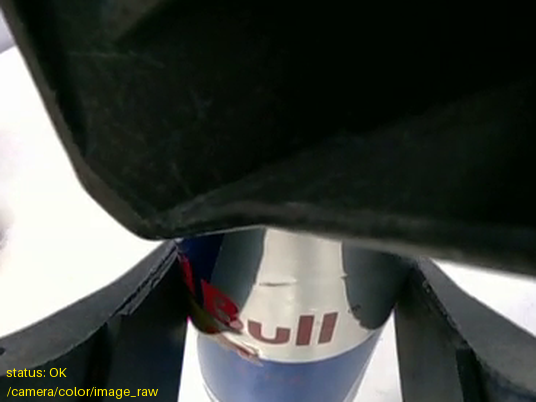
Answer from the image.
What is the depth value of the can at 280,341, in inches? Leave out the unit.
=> 4.9
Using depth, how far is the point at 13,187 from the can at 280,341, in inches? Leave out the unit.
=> 16.2
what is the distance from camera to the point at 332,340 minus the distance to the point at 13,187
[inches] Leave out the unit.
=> -13.9
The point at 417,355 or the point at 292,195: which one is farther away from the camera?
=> point at 417,355
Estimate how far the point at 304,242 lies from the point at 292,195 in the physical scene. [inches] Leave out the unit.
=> 1.8
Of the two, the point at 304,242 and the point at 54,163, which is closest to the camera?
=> point at 304,242
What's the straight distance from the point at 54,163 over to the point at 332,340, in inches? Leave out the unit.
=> 16.3
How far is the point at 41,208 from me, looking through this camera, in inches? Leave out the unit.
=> 18.1
